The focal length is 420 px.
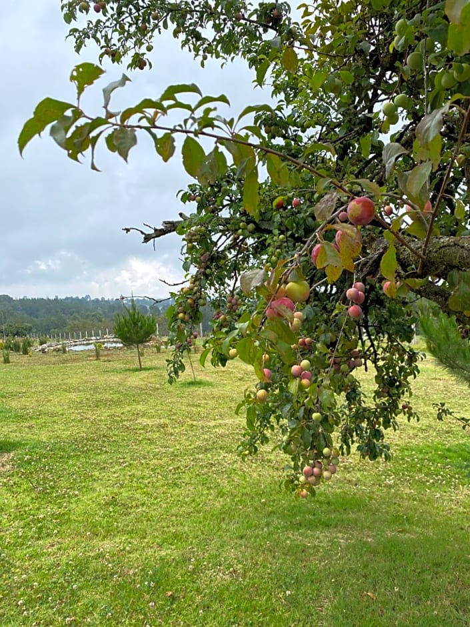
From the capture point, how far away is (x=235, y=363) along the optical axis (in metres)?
13.3

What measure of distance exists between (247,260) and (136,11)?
134 cm

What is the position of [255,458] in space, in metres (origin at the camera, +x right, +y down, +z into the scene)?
(0.22, 1.63, 4.68)

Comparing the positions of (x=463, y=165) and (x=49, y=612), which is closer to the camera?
(x=463, y=165)

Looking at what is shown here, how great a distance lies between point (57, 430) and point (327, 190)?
5.83 m

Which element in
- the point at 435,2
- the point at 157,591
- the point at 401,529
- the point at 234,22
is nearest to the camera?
the point at 435,2

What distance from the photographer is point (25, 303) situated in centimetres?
5441

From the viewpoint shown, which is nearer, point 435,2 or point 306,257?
point 435,2

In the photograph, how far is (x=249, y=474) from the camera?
4.20m

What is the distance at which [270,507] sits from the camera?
345 centimetres

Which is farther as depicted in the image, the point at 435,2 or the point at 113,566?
the point at 113,566

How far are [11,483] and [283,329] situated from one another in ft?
14.2

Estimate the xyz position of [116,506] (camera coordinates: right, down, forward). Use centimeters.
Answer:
(-98, 160, 345)

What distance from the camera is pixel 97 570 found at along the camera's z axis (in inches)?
100

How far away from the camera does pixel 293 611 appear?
2.15 m

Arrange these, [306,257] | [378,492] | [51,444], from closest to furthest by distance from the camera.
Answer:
[306,257] < [378,492] < [51,444]

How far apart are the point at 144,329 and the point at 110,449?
7.68 metres

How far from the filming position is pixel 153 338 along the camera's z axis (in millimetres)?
15375

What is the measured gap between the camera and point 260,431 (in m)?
2.01

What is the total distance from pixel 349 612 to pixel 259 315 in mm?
2203

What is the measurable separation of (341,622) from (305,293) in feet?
7.22

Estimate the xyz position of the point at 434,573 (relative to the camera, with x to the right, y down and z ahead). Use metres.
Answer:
(1.18, 1.54, 2.47)

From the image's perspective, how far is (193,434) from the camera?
560 cm
